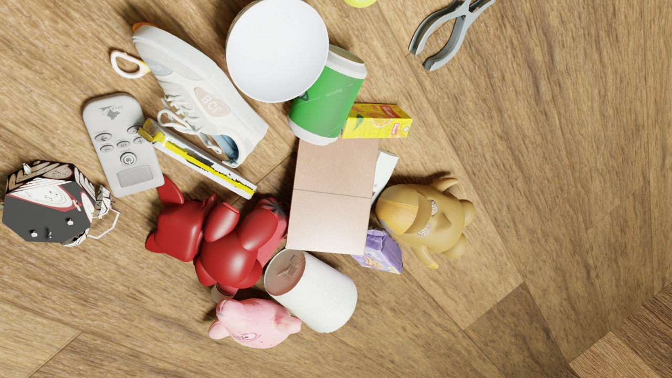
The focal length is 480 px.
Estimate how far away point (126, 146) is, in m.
0.674
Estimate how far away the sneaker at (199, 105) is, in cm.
65.0
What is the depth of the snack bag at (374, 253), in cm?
98.8
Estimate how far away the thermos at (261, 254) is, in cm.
88.3
